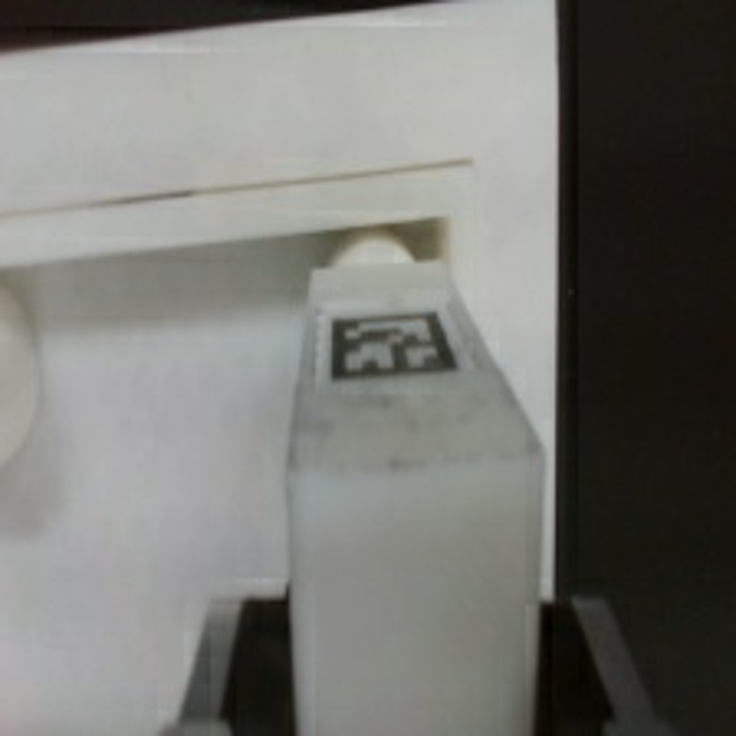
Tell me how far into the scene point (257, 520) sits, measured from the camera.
approximately 6.5 inches
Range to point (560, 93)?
approximately 6.0 inches
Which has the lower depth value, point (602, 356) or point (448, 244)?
point (448, 244)
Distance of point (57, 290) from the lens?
approximately 6.0 inches
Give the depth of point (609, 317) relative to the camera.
approximately 6.4 inches
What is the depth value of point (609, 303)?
approximately 6.3 inches
